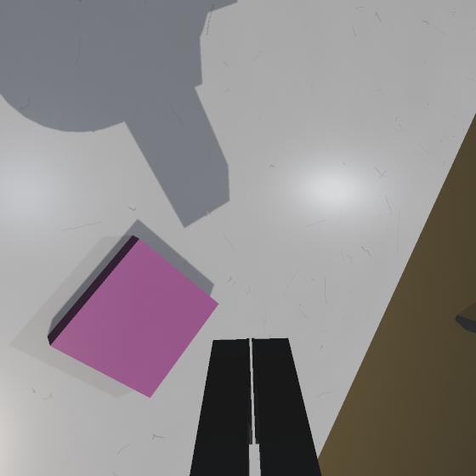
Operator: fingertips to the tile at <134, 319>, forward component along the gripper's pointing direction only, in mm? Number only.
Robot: 34
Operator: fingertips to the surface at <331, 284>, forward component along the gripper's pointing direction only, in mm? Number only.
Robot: 117
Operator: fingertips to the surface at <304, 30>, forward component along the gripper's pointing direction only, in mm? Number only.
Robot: 103
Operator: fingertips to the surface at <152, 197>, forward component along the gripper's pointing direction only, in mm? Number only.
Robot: 51
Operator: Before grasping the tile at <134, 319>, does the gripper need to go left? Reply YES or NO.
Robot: YES.
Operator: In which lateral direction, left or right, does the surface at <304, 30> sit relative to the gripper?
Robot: right
